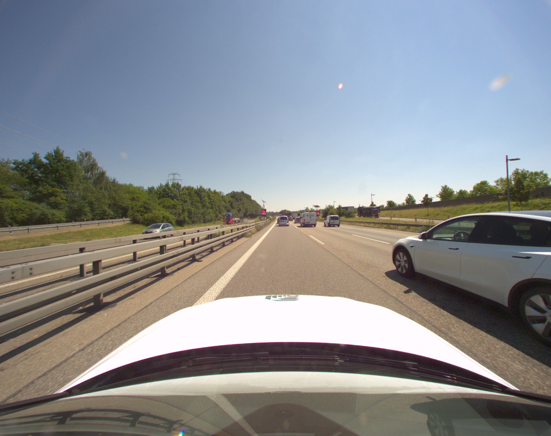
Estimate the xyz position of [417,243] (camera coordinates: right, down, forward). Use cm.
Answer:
(317, 60, 474)

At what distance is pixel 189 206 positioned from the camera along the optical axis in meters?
63.7

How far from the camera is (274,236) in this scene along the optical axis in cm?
1676

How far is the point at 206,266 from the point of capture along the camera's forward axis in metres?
6.63

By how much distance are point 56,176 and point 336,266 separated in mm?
64373

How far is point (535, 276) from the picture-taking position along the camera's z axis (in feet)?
8.31

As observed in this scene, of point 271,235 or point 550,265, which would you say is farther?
point 271,235

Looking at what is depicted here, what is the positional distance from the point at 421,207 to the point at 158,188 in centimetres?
8061

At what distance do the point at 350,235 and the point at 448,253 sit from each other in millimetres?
12702

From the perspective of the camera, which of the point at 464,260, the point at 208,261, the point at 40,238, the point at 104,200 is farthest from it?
the point at 104,200

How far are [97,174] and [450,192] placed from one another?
3644 inches

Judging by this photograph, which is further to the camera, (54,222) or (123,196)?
(123,196)

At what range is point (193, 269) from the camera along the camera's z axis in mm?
6352

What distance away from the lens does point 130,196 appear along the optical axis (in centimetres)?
6933

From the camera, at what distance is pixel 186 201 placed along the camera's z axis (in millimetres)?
60691

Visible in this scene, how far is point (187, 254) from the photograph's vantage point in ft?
20.9

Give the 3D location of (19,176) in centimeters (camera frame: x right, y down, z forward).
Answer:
(-4983, -755, 3954)

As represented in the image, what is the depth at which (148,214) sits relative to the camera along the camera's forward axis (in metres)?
43.5

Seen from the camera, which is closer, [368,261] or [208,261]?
[368,261]

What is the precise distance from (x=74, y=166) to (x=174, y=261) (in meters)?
61.2

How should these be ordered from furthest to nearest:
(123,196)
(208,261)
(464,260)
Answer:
(123,196) → (208,261) → (464,260)

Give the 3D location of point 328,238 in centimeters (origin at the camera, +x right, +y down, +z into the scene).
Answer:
(354, 152, 1476)

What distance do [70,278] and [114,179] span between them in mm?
81158
